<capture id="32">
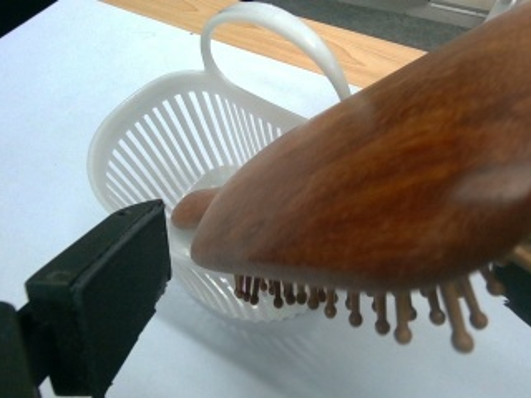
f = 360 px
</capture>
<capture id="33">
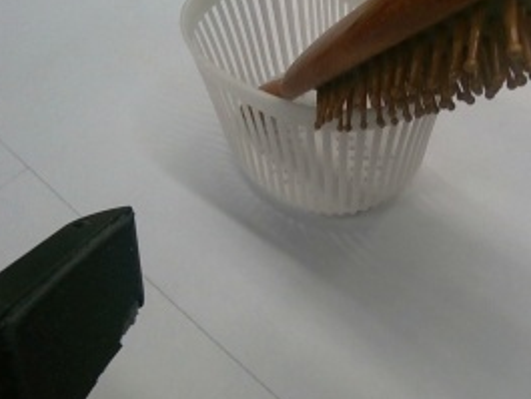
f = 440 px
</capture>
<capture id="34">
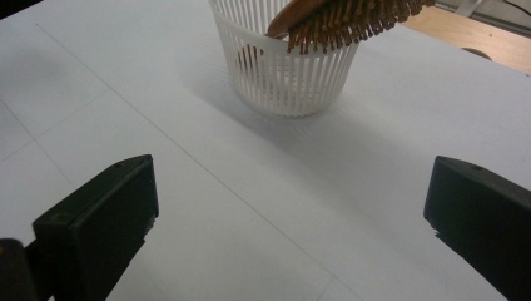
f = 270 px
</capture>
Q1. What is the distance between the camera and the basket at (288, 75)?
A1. I'd say 23 centimetres.

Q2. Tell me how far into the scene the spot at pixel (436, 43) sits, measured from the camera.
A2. Close to 33 centimetres.

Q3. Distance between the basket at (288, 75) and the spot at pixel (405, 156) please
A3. It comes to 13 centimetres.

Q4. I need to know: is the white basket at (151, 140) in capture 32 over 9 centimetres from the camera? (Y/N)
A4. Y.

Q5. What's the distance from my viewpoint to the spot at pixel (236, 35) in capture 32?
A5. Approximately 40 centimetres.

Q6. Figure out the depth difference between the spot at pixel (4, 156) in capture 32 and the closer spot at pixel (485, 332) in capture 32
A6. Approximately 13 centimetres.

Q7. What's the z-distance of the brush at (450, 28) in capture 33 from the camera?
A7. Depth: 11 centimetres.

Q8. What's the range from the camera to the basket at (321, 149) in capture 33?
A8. 20 centimetres, roughly.

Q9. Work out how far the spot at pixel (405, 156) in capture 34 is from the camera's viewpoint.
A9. That's 25 centimetres.

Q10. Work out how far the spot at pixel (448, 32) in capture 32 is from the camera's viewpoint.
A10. I'd say 127 centimetres.

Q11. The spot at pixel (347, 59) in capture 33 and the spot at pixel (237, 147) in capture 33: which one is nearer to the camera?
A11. The closer one is the spot at pixel (347, 59) in capture 33.

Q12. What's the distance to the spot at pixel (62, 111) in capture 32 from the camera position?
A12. Estimated at 35 centimetres.

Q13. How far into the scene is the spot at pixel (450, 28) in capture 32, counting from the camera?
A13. It's roughly 128 centimetres from the lens.

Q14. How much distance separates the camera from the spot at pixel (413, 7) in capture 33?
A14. It's about 11 centimetres away.

